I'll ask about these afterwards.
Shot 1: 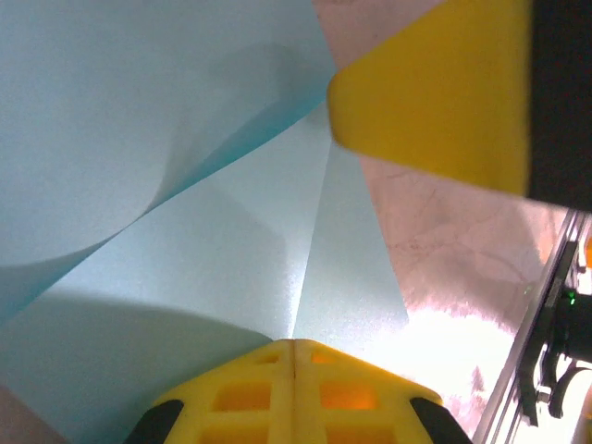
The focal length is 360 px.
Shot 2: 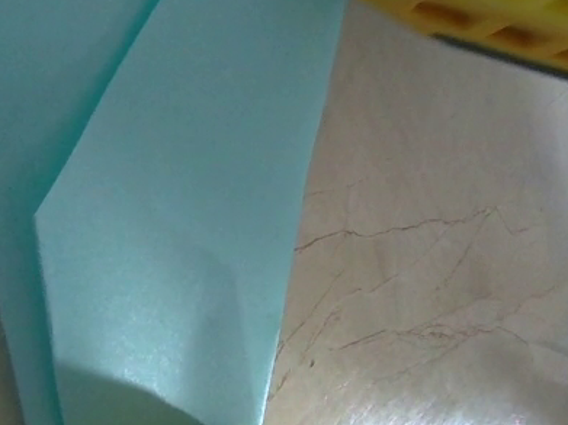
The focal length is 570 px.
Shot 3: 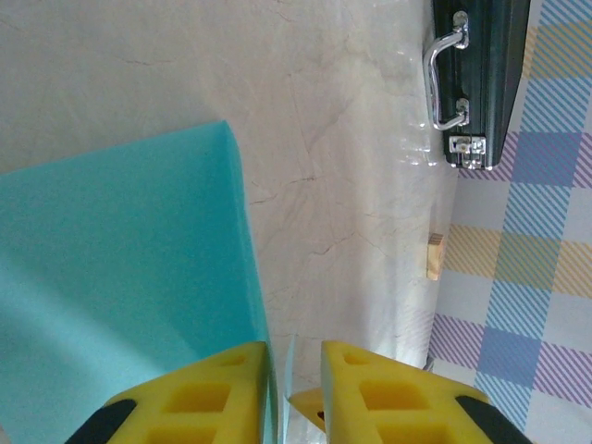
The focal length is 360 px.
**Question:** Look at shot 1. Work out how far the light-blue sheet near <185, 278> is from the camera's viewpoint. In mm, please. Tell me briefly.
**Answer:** Around 75 mm.

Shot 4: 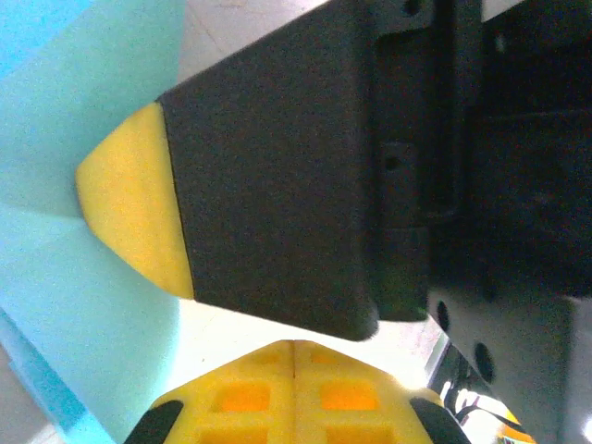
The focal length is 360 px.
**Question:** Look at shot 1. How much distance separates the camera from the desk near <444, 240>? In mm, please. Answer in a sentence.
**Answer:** I'd estimate 167 mm.

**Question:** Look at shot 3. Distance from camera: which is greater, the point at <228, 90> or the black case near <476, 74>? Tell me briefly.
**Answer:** Farther: the black case near <476, 74>

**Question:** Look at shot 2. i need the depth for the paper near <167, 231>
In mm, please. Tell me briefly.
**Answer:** Roughly 83 mm.

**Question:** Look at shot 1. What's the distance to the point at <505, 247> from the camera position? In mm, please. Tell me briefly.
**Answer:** Looks like 236 mm.

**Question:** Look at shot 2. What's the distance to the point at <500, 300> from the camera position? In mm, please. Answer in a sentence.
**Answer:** Its depth is about 182 mm.

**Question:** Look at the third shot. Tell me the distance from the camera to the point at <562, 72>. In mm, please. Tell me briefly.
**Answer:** Somewhere near 572 mm.

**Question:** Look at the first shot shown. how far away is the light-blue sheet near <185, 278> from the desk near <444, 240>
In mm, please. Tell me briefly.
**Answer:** About 130 mm, straight-line.

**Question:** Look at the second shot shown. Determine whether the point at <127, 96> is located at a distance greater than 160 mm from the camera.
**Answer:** Nope

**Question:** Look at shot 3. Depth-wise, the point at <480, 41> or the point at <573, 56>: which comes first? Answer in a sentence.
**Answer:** The closer one is the point at <480, 41>.

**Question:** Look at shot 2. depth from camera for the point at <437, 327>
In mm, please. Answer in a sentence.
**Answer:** I'd say 151 mm.

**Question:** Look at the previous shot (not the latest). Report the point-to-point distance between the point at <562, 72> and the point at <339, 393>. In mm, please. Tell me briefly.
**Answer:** ~714 mm

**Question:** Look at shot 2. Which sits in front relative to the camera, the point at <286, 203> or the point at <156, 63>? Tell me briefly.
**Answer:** The point at <156, 63>.

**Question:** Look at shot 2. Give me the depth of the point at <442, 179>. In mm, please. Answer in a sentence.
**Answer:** That's 152 mm.

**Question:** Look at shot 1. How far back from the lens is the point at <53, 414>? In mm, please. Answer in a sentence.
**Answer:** I'd say 60 mm.

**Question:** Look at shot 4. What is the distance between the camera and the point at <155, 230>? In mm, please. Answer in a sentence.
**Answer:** The camera is 68 mm from the point at <155, 230>.

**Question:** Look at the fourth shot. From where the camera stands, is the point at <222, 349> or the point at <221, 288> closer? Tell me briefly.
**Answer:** Going with the point at <221, 288>.

